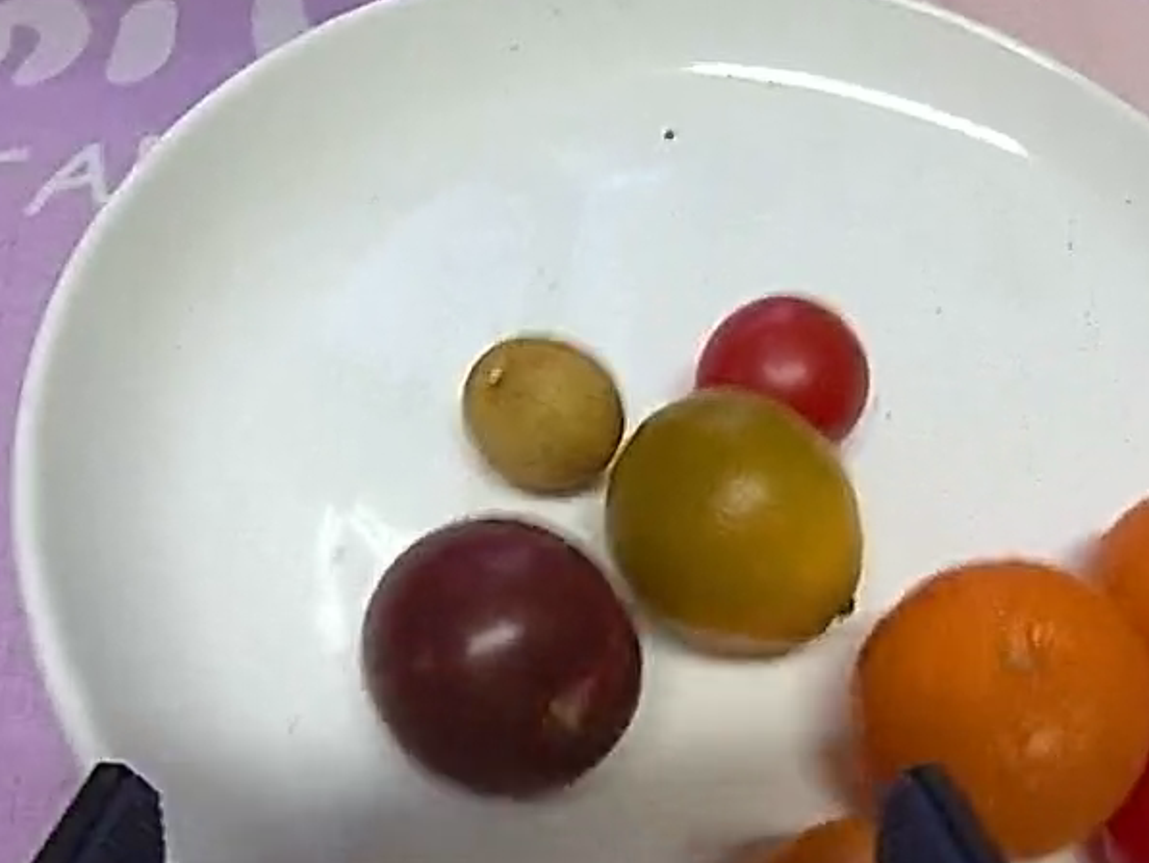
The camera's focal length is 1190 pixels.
If the dark fruit at (495,646) stays put and the orange fruit at (1009,680) is nudged so they touch, which way is the orange fruit at (1009,680) nudged, right or left, as the camera sees it?

Left.

Which way would you flick the orange fruit at (1009,680), left or right from the camera's view, to widen its gap to the dark fruit at (495,646)?

Right.

